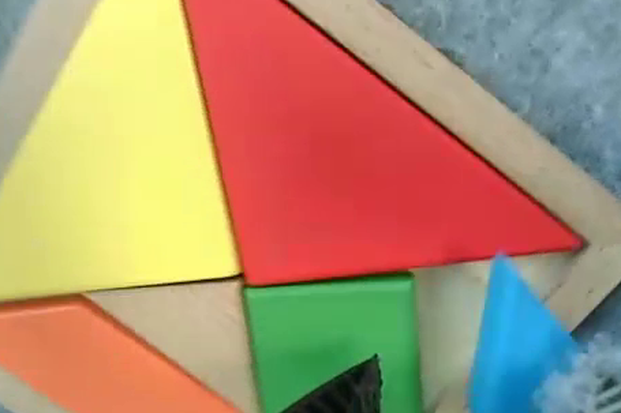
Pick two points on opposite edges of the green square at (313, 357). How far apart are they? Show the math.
Physical size ≈ 3.7 cm
Edges: (252, 362), (418, 351)
Size in the image = sqrt((418 - 252)^2 + (362 - 351)^2) = 166 px
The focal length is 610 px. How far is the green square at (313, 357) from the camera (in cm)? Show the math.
Distance = focal length * physical size / size in the image = 610 * 3.7 / 166 = 13.6 cm
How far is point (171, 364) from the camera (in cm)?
13.9
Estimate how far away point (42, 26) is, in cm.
11.6
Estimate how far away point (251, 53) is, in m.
0.114
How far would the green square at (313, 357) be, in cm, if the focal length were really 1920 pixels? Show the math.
Distance = focal length * physical size / size in the image = 1920 * 3.7 / 166 = 42.8 cm
